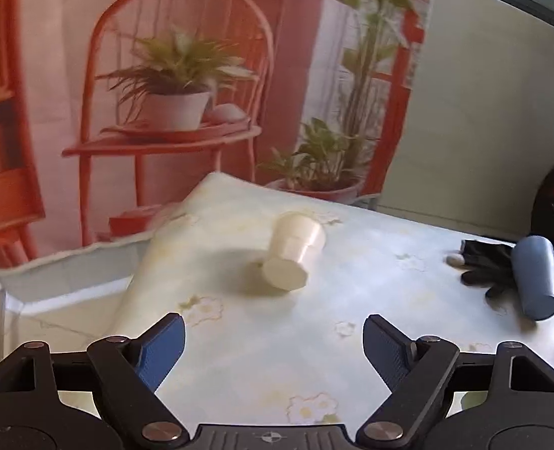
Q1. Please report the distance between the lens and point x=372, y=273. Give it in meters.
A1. Roughly 0.443 meters from the viewpoint.

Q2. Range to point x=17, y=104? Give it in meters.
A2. That's 0.553 meters.

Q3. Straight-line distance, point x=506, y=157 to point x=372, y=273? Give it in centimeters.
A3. Roughly 131.8 centimeters in a straight line.

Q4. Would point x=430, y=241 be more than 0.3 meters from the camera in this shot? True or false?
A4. True.

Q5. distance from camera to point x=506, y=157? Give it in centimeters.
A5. 137.2 centimeters from the camera.

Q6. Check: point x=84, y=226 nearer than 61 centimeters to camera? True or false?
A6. False.

